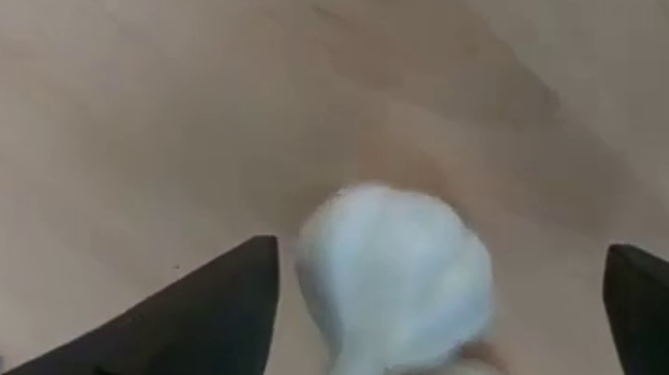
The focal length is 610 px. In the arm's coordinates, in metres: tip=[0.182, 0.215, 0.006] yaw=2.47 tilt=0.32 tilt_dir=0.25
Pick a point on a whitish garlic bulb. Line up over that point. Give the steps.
Whitish garlic bulb: pixel (389, 290)
Spot straight below the gripper: (449, 263)
Gap right in the image ≈ -0.009 m
Gap up in the image ≈ 0.002 m
Image right, in the arm's axes = (cos(yaw), sin(yaw)) = (cos(2.47), sin(2.47)) = (-0.783, 0.622)
Image up, in the arm's axes = (-sin(yaw), cos(yaw)) = (-0.622, -0.783)
Move = gap right * image right + gap up * image up = -0.009 * (-0.783, 0.622) + 0.002 * (-0.622, -0.783) = (0.006, -0.007) m
Target = tip + move = (0.182, 0.215) + (0.006, -0.007) = (0.188, 0.208) m
Distance to move = sqrt(0.006^2 + (-0.007)^2) = 0.009 m
Lined up before moving (within 0.02 m)? 0.009 < 0.02, so yes
